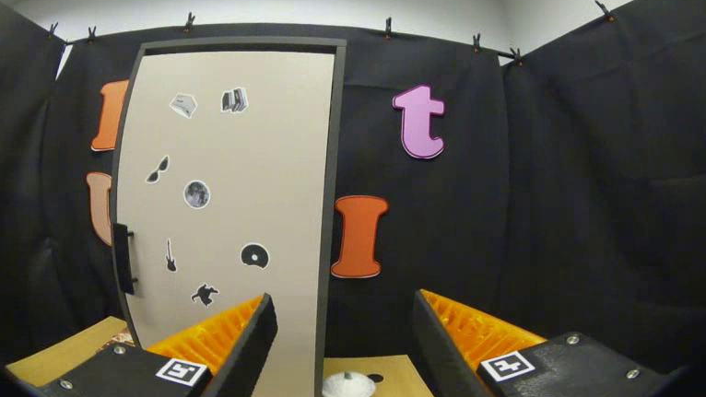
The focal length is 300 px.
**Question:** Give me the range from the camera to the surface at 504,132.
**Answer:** ~90.3 cm

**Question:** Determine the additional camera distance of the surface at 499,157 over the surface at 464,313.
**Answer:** ~79.0 cm

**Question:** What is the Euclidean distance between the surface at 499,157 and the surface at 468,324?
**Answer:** ~94.0 cm

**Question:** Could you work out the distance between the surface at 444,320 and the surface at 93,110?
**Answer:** ~120.1 cm

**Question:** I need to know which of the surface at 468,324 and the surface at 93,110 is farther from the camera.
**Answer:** the surface at 93,110

